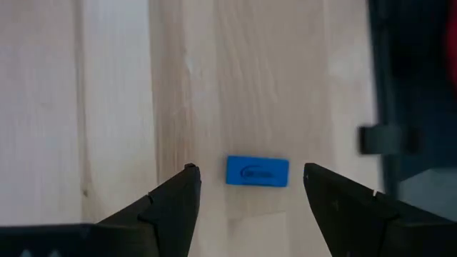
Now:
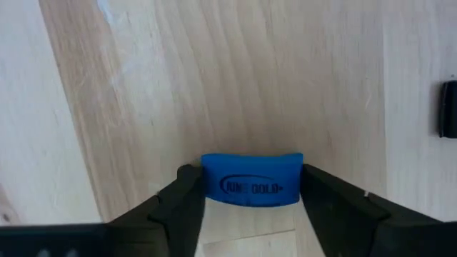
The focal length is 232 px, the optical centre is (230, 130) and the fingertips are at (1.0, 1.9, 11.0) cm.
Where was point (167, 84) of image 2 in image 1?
[218, 110]
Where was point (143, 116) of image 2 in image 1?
[200, 127]
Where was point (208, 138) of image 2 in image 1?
[237, 144]
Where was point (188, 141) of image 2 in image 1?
[226, 145]
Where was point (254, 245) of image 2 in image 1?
[260, 220]
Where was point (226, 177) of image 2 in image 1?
[245, 167]
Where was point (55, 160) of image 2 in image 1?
[136, 150]
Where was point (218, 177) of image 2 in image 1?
[239, 168]
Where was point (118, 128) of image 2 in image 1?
[183, 133]
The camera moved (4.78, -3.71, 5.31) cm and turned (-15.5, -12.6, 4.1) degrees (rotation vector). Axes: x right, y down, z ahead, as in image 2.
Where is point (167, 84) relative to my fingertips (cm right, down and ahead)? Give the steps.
Same point in image 1: (218, 110)
Lens distortion: small
Without the rotation = (218, 110) rotated by (15.5, 12.6, -4.1) degrees = (267, 42)
Disparity in x = 267 - 167 = 100 px
Pixels from centre = 267 - 230 = 37 px
Depth = (focal length * move right - pixels from centre * move ahead) / disparity = (232 * 4.78 - 37 * 5.31) / 100 = (1108.96 - 196.47) / 100 = 912.49 / 100 = 9.1 cm
Right of the camera = (x - centre x) * depth / focal length = (167 - 230) * 9.1 / 232 = -2.5 cm
Down from the camera = (y - centre y) * depth / focal length = (84 - 130) * 9.1 / 232 = -1.8 cm
From the fingertips = (right, down, depth) - fingertips = (-2.5, -1.8, 9.1) - (1.0, 1.9, 11.0) = (-3.5, -3.7, -1.9) cm
If I closed now, would that point be between the fingertips? no
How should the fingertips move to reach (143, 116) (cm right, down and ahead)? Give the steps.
Same point in image 1: (200, 127)
Lens distortion: small
Without the rotation = (200, 127) rotated by (15.5, 12.6, -4.1) degrees = (249, 63)
Disparity in x = 249 - 143 = 106 px
Pixels from centre = 249 - 230 = 19 px
Depth = (focal length * move right - pixels from centre * move ahead) / disparity = (232 * 4.78 - 19 * 5.31) / 106 = (1108.96 - 100.89) / 106 = 1008.07 / 106 = 9.5 cm
Right of the camera = (x - centre x) * depth / focal length = (143 - 230) * 9.5 / 232 = -3.6 cm
Down from the camera = (y - centre y) * depth / focal length = (116 - 130) * 9.5 / 232 = -0.6 cm
From the fingertips = (right, down, depth) - fingertips = (-3.6, -0.6, 9.5) - (1.0, 1.9, 11.0) = (-4.6, -2.5, -1.5) cm
If I closed now, would that point be between the fingertips? no
